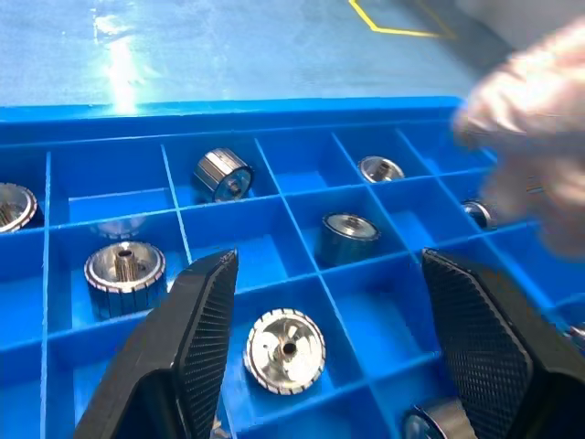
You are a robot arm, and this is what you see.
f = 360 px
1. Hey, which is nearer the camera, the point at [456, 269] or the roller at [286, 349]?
the point at [456, 269]
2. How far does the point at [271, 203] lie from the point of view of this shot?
approximately 20.2 centimeters
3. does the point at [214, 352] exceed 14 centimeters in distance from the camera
no
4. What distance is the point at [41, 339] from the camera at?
approximately 12.9 centimeters
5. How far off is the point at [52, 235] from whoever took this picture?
approximately 16.0 centimeters
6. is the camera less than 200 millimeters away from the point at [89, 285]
yes
